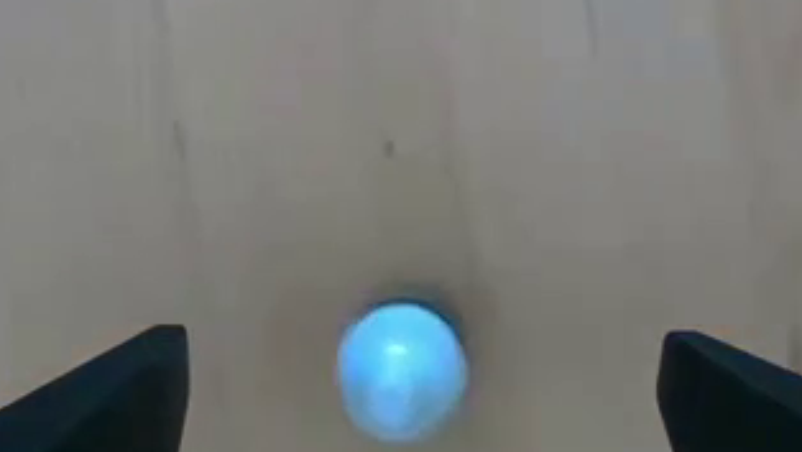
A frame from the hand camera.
* **the white cap width, estimated:** 18 mm
* **depth of the white cap:** 106 mm
